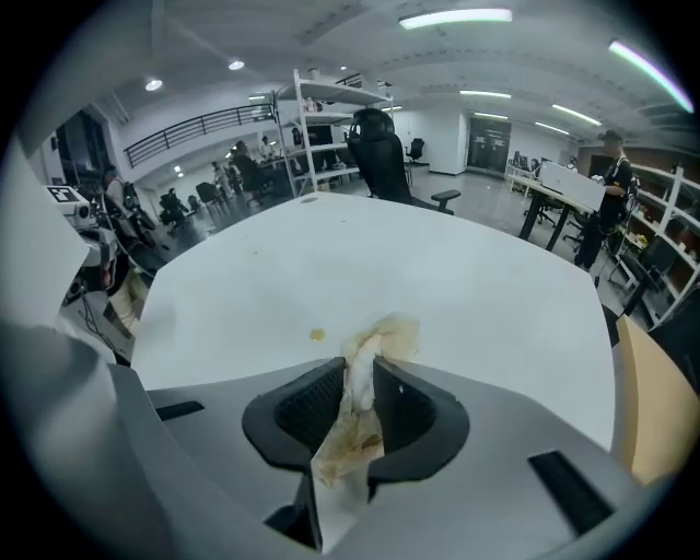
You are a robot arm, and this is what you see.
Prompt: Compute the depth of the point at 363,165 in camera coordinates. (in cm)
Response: 89.5 cm

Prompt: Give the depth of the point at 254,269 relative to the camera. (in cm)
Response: 23.1 cm

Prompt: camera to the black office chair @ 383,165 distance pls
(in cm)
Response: 76.7 cm

